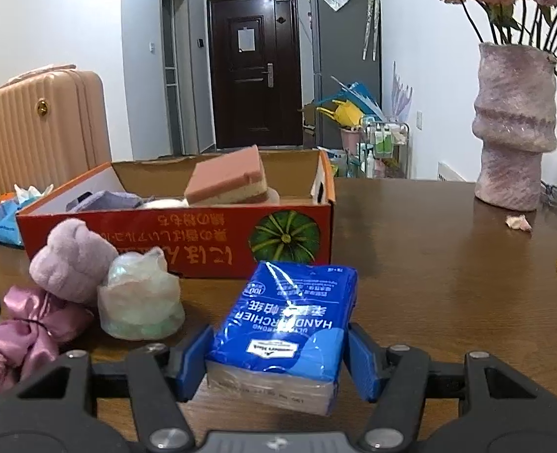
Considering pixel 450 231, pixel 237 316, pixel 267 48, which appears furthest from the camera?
pixel 267 48

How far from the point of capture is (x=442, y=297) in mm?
278

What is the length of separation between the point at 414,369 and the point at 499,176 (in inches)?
19.07

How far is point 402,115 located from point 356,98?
0.46m

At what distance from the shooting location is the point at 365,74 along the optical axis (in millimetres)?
2759

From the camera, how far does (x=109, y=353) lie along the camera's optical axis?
0.756 feet

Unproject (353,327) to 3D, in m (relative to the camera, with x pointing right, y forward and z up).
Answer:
(0.028, 0.131, -0.038)

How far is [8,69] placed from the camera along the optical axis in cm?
246.3

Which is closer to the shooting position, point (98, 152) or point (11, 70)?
point (98, 152)

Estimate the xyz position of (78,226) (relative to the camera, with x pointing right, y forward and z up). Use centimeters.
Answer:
(-13.6, 22.3, 0.2)

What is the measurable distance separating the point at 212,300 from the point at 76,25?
3079mm

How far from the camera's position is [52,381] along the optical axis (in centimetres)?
7.1

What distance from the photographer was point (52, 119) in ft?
1.60

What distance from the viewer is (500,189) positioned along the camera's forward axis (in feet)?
1.51

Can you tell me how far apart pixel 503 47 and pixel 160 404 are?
535mm

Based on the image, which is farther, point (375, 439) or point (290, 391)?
point (290, 391)

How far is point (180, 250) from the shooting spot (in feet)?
1.02
